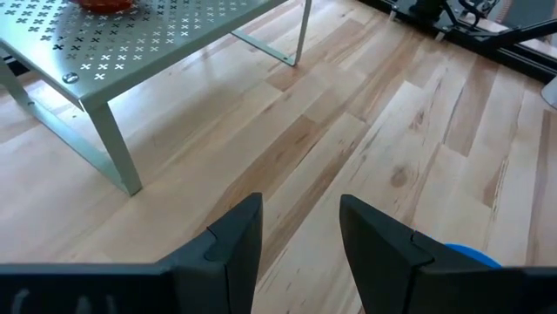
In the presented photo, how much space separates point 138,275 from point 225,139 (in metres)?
0.33

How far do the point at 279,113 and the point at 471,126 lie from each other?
0.986 feet

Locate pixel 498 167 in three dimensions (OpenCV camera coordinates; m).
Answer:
(0.305, 0.010, 0.390)

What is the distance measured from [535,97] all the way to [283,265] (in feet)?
1.83

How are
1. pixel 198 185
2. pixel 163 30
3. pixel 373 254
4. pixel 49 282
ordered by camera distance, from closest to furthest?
pixel 49 282
pixel 373 254
pixel 163 30
pixel 198 185

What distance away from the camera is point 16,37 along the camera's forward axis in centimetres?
21.0

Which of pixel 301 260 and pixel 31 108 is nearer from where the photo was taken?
pixel 301 260

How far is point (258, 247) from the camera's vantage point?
93mm

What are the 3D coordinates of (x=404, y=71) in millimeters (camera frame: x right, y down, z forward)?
(219, -156, 495)

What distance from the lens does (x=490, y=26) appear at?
2.013 ft

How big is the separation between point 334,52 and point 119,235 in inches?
16.90

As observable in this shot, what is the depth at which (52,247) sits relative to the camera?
0.832ft

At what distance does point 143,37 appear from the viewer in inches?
9.05

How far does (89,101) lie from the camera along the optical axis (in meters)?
0.19

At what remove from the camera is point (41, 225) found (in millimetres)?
263

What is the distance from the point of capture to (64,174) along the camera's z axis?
11.65 inches

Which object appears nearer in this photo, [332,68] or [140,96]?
[140,96]

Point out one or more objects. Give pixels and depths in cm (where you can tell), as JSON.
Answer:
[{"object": "wooden table", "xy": [157, 44], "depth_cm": 22.7}, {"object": "blue bowl", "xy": [472, 254]}]
